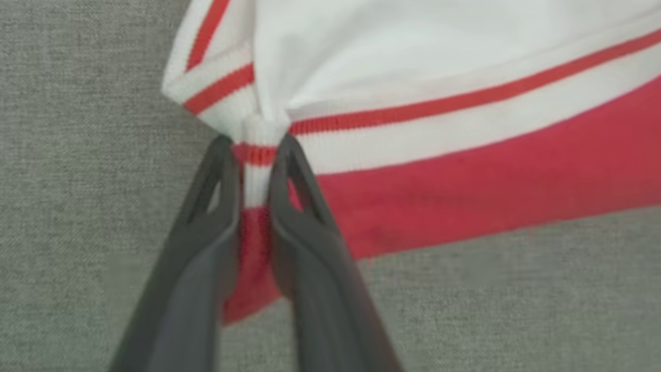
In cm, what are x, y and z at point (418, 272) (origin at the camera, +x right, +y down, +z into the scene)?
(2.7, 2.6, 16.6)

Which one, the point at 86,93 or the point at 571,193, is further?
the point at 571,193

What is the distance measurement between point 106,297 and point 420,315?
0.316ft

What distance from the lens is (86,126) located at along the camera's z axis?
0.138 metres

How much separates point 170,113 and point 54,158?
37 millimetres

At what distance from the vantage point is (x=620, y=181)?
18.2 centimetres

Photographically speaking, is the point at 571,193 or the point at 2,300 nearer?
the point at 2,300

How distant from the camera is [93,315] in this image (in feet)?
0.463

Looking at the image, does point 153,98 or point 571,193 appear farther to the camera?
point 571,193

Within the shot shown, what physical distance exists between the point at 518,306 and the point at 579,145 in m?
0.055

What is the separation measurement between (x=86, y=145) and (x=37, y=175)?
1.7 centimetres

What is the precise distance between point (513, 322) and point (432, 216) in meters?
0.044

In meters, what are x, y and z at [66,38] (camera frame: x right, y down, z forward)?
(-0.081, -0.045, 0.136)

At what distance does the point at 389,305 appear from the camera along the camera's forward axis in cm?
16.4

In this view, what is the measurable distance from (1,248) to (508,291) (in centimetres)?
15.7

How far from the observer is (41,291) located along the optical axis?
0.137 m

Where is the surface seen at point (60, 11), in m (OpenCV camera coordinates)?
(-0.083, -0.054, 0.136)

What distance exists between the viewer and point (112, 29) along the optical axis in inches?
5.51

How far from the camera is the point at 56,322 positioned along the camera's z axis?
13.8cm

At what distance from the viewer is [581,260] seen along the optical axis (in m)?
0.180

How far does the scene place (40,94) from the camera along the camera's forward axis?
0.135 meters
